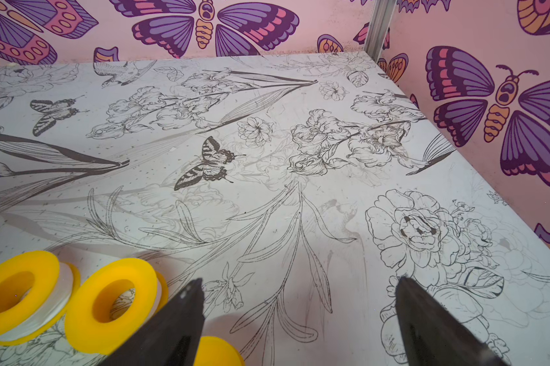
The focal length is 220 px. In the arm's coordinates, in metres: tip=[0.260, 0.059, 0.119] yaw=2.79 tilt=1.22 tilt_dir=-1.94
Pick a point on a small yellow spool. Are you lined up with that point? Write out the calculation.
Small yellow spool: at (96, 335)
Spot straight below the gripper: (294, 337)
Offset right in the image ≈ -0.137 m
Offset up in the image ≈ -0.004 m
Image right, in the arm's axes = (cos(yaw), sin(yaw)) = (cos(2.79), sin(2.79)) = (-0.939, 0.344)
Image up, in the arm's axes = (-sin(yaw), cos(yaw)) = (-0.344, -0.939)
Move = offset right × image right + offset up × image up = -0.137 × (-0.939, 0.344) + (-0.004) × (-0.344, -0.939) = (0.130, -0.043) m
Target = tip + move = (0.260, 0.059) + (0.130, -0.043) = (0.390, 0.016) m
Distance to move = √(0.130² + (-0.043)²) = 0.137 m
Lined up (within 0.02 m)? 0.137 ≥ 0.02, so no
